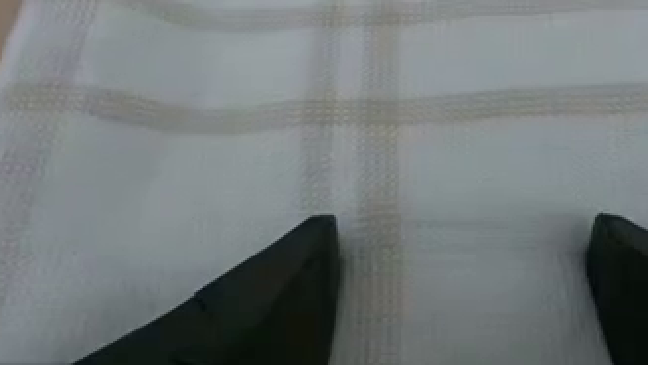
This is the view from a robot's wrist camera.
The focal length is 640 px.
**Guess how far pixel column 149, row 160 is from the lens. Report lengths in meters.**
0.134 meters

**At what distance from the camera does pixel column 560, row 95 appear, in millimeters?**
129 millimeters

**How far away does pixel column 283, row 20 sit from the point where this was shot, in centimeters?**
14.9 centimeters

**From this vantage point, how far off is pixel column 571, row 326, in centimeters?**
10.9 centimeters

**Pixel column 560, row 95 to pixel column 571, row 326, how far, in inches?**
1.9 inches

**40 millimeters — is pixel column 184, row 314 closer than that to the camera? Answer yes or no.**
No

